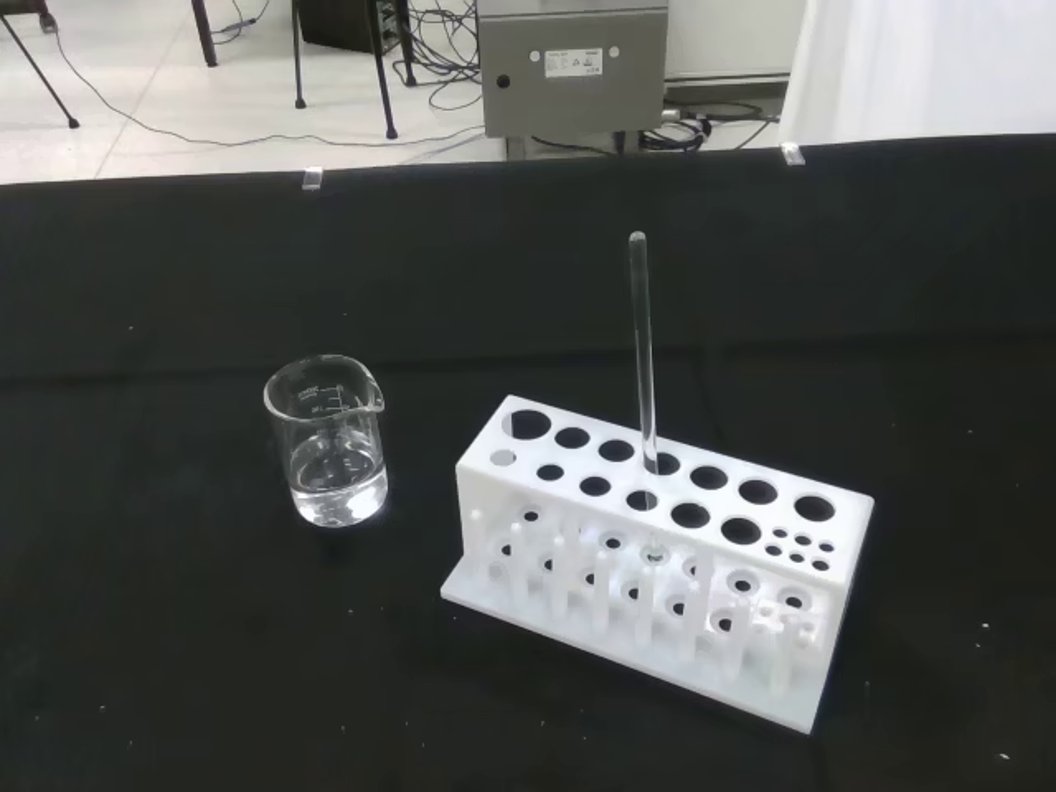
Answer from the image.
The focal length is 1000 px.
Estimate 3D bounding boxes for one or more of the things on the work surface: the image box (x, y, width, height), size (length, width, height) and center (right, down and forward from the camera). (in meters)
- white test tube rack: [442, 396, 431, 337], [0.225, 0.098, 0.089], [0.070, 0.092, 0.593] m

